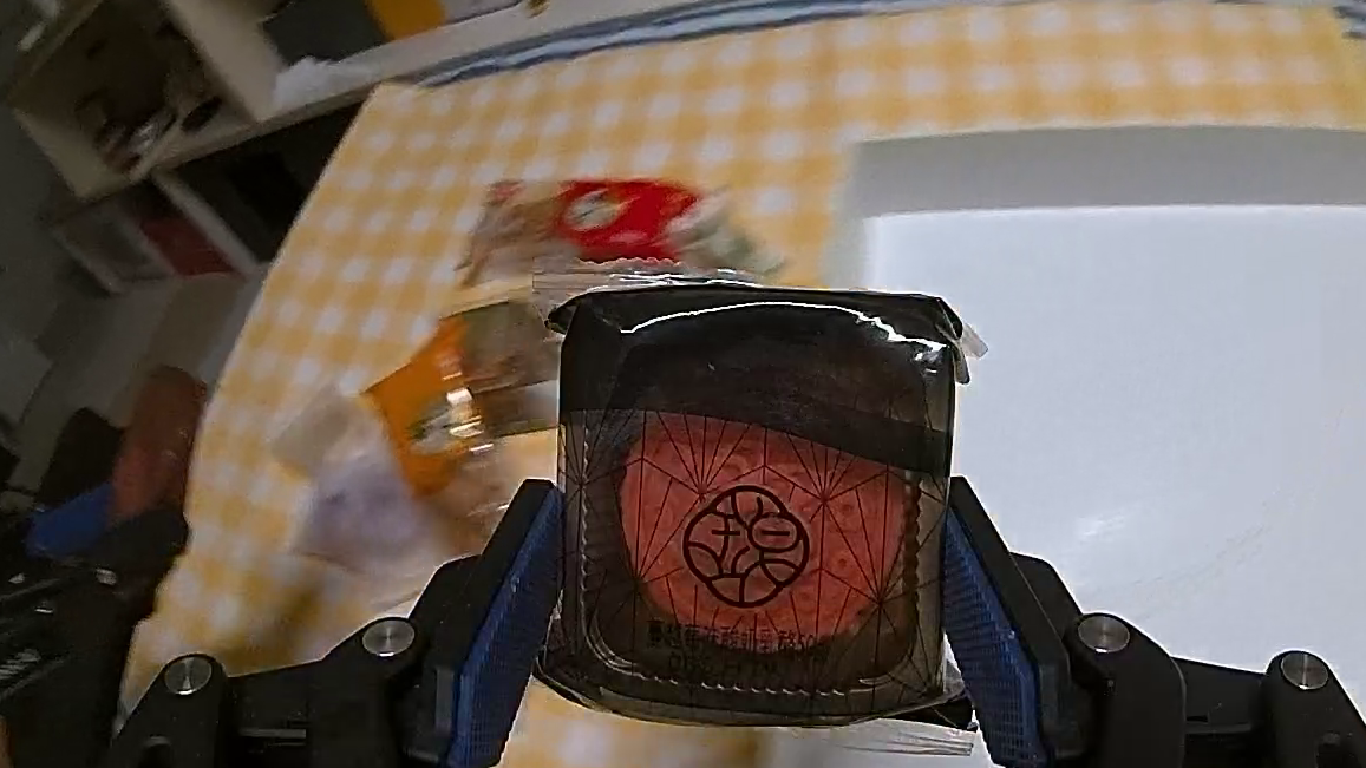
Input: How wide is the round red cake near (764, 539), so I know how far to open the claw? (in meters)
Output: Approximately 0.039m
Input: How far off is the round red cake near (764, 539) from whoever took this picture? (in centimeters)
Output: Approximately 9.4cm
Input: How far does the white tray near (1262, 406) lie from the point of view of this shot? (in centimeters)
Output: Approximately 24.3cm
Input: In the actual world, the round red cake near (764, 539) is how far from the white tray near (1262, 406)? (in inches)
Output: Approximately 10.2in
